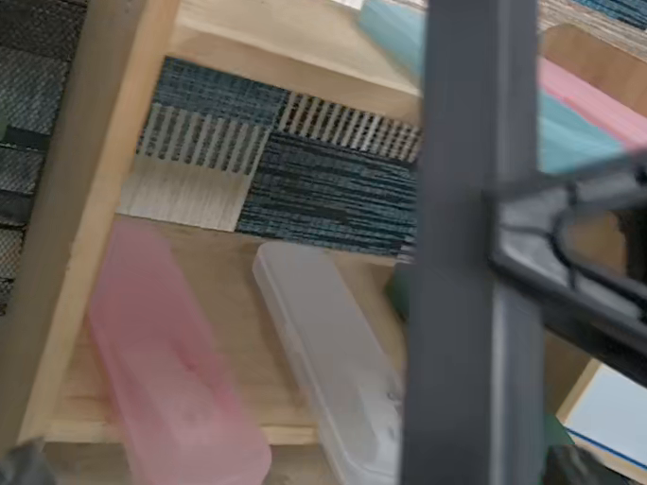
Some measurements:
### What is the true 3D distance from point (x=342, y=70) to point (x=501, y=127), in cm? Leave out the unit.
16.2

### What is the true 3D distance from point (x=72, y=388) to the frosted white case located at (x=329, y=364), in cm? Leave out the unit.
16.6

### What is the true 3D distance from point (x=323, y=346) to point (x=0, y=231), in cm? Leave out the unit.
38.8

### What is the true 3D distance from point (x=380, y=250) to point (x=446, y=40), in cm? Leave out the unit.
74.7

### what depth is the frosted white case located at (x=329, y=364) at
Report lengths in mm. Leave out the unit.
456

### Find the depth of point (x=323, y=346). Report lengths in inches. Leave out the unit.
18.4

